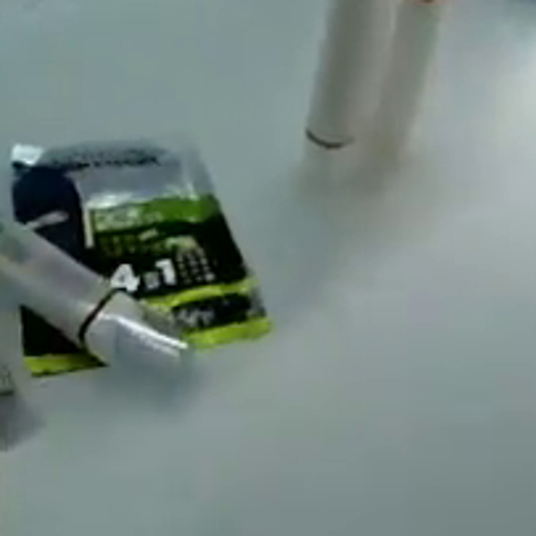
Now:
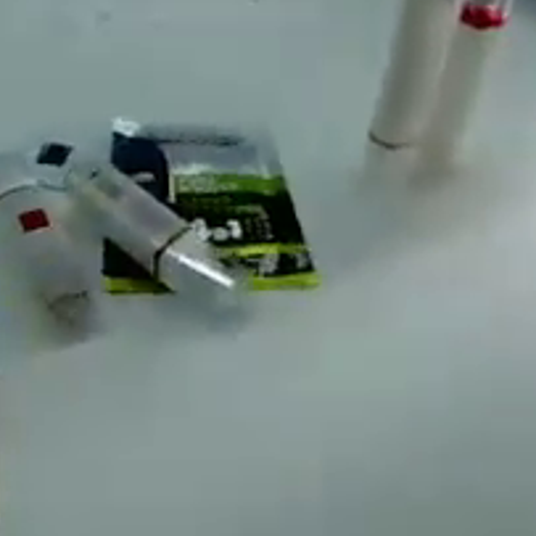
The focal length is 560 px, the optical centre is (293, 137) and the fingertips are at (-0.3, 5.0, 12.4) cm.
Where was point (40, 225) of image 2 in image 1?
out of view
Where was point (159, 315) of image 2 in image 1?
[94, 392]
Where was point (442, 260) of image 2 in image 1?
[400, 273]
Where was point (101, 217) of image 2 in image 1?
[11, 285]
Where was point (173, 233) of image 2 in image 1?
[100, 296]
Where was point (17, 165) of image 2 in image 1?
out of view
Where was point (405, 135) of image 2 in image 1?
[348, 131]
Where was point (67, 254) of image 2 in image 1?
out of view
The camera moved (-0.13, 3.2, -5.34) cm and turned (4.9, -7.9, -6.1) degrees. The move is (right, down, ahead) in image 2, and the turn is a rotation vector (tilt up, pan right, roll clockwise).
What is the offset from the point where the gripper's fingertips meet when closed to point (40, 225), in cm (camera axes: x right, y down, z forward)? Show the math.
In image 1: out of view, so can't triangulate
Estimated depth ≈ 26.6 cm
Right of the camera ≈ -13.1 cm
Down from the camera ≈ 4.6 cm
From the fingertips = (right, down, depth) - fingertips = (-13.1, 4.6, 26.6) - (-0.3, 5.0, 12.4) = (-12.8, -0.4, 14.2) cm
Between the fingers? no
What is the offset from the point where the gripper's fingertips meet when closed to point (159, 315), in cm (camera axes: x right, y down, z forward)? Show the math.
In image 1: (94, 392)
Lens distortion: too large to triangulate
Estimated depth ≈ 26.9 cm
Right of the camera ≈ -6.8 cm
Down from the camera ≈ 9.1 cm
From the fingertips = (right, down, depth) - fingertips = (-6.8, 9.1, 26.9) - (-0.3, 5.0, 12.4) = (-6.5, 4.1, 14.5) cm
Between the fingers? no
